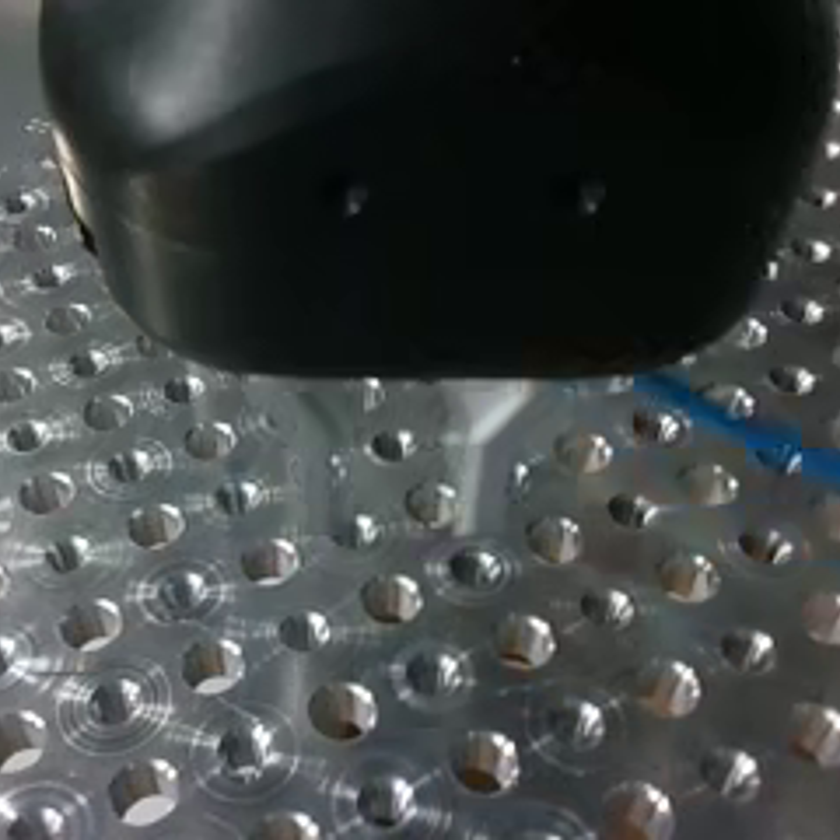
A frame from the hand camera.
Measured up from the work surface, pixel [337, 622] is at 0 millimetres.
